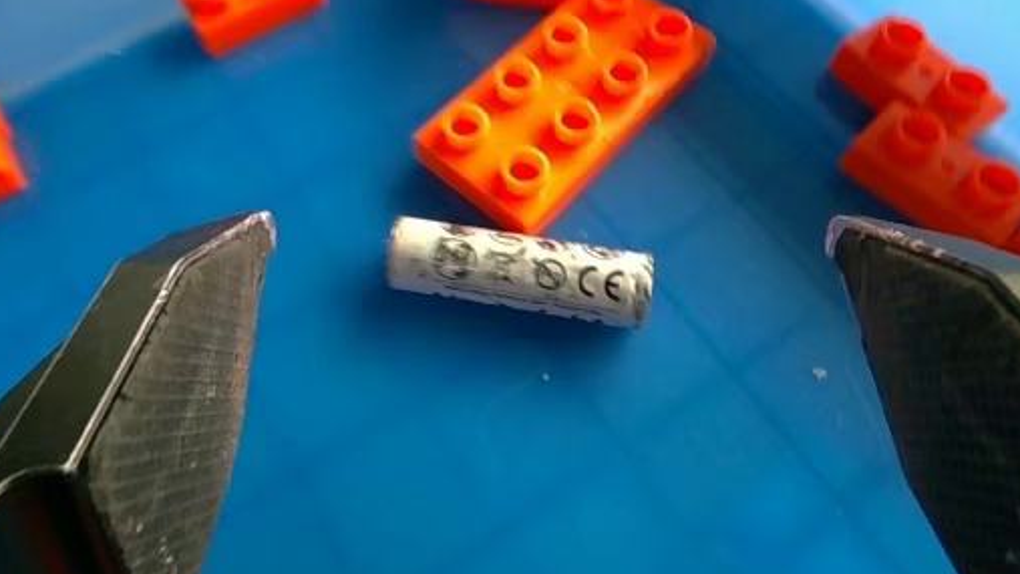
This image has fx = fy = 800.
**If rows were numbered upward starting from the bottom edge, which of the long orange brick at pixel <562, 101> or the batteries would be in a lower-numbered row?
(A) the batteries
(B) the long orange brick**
A

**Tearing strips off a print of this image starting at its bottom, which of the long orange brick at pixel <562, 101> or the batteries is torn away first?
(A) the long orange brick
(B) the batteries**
B

